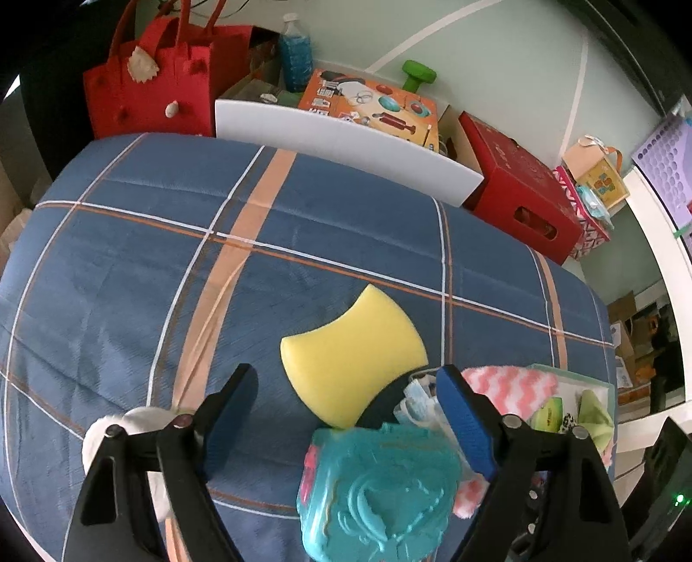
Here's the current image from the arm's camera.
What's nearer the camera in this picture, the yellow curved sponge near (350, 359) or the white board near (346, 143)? The yellow curved sponge.
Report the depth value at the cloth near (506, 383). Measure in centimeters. Approximately 14.5 centimeters.
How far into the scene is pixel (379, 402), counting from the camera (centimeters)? Approximately 19.9 centimeters.
